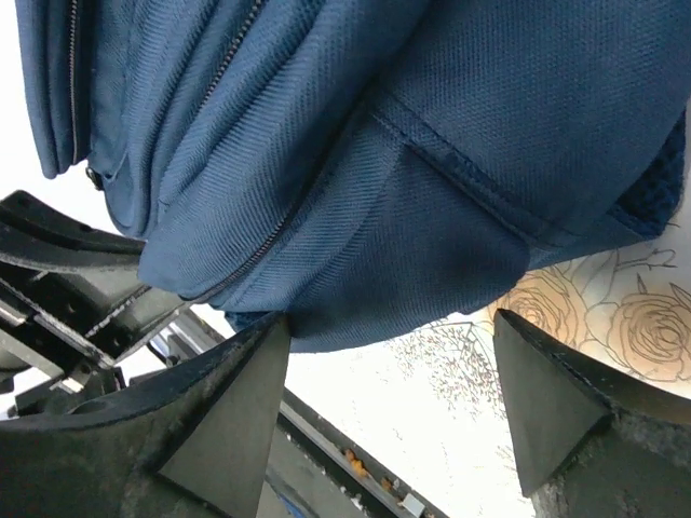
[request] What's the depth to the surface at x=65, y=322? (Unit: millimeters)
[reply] Depth: 263 mm.
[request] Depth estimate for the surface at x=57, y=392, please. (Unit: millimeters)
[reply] Maybe 449 mm.
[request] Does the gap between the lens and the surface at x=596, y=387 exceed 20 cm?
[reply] No.
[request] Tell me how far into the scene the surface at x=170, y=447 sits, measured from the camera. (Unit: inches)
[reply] Roughly 2.9 in from the viewpoint.
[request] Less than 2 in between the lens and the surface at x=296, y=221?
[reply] No.
